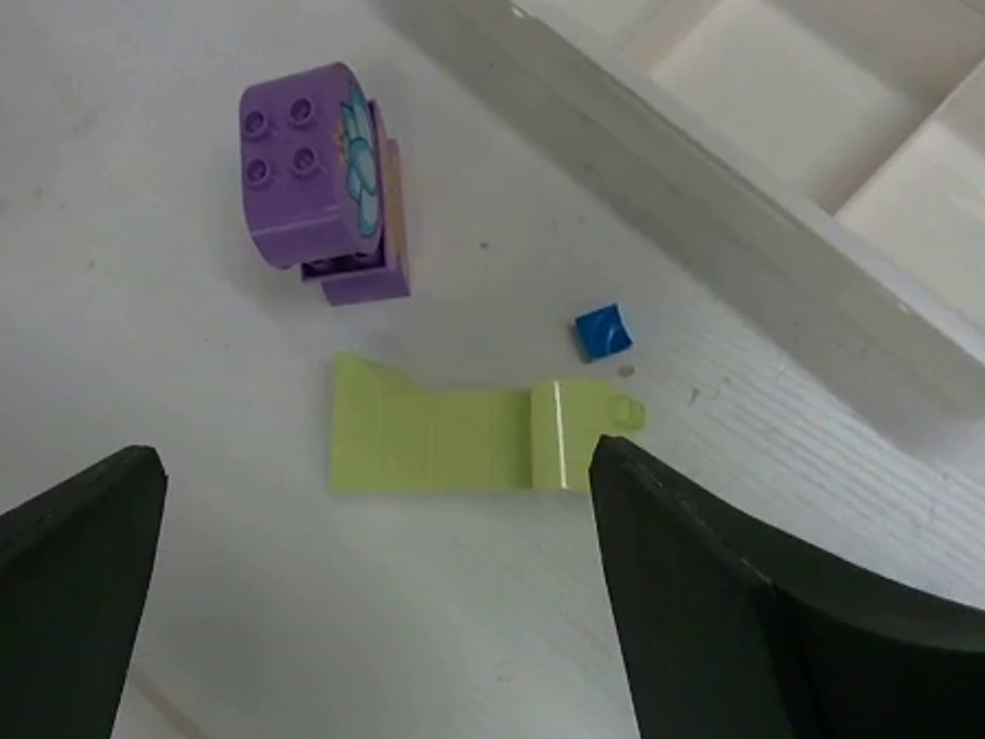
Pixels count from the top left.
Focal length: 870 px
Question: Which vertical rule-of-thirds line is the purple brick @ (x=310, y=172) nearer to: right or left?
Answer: left

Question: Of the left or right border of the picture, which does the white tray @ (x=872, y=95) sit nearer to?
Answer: right

